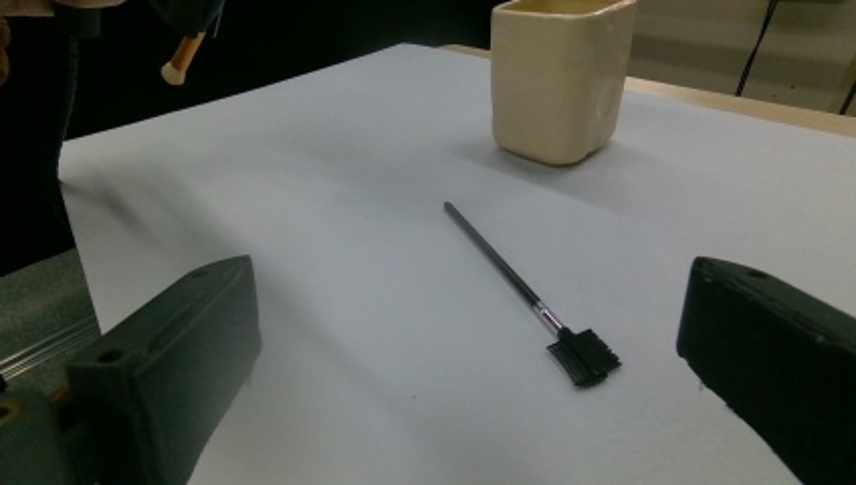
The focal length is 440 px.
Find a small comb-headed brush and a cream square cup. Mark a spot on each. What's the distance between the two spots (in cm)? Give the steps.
Small comb-headed brush: pixel (586, 358), depth ≈ 19.8 cm
Cream square cup: pixel (560, 39), depth ≈ 28.2 cm
Offset in the image plane ≈ 18.4 cm
Depth offset = 28.2 - 19.8 = 8.4 cm
Total distance = √(offset in the image plane² + depth offset²) = √(18.4² + 8.4²) = 20.2 cm
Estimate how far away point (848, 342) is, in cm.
5.9
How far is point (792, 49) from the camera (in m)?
1.142
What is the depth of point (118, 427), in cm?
5.2
